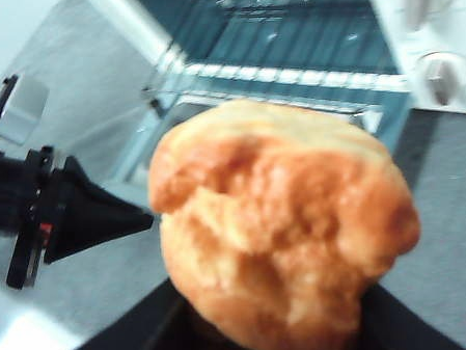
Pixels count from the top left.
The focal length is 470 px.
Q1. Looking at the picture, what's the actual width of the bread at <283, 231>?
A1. Just about 1.8 in.

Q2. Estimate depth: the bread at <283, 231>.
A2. It's 3.1 in away.

